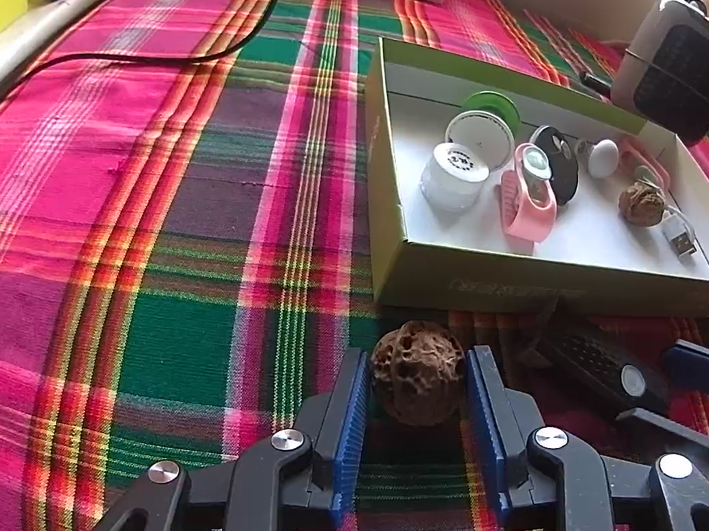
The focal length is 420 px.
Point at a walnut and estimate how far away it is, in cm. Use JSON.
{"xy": [416, 362], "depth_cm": 10.6}
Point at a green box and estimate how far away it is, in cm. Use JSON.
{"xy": [432, 259], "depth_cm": 12.3}
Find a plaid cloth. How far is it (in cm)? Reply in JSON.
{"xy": [136, 271], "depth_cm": 12.2}
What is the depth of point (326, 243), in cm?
15.5
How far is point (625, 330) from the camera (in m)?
0.175
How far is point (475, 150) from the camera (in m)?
0.194
